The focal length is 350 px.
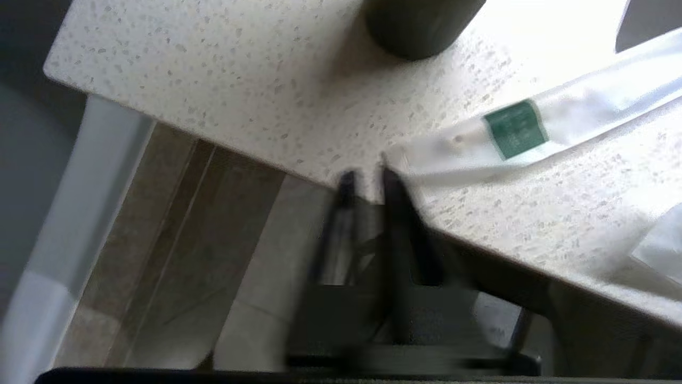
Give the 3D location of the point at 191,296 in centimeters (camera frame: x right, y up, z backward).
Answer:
(-31.0, -20.2, -71.9)

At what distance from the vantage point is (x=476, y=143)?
0.627 feet

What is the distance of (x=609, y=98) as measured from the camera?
189mm

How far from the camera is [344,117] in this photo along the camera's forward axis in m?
0.205

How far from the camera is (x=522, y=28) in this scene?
0.680ft

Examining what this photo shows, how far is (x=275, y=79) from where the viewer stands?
20.7 centimetres

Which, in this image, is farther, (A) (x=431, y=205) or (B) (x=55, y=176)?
(B) (x=55, y=176)

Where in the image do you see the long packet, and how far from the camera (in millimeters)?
(532,133), 188 millimeters

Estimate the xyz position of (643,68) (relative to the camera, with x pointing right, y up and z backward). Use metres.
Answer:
(0.166, 0.071, -0.191)

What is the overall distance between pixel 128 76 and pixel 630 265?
31.0 cm

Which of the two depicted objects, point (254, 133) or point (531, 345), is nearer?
point (254, 133)

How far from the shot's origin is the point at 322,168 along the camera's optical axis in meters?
0.203

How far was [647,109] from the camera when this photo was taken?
0.190m

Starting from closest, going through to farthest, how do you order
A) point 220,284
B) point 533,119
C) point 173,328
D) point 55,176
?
point 533,119
point 55,176
point 173,328
point 220,284

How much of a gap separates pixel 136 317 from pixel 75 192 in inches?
7.85

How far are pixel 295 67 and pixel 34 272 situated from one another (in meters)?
0.467

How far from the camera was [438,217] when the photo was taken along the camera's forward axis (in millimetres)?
200

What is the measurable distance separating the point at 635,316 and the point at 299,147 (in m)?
0.217

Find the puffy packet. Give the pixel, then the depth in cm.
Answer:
(660, 250), 17.5 cm
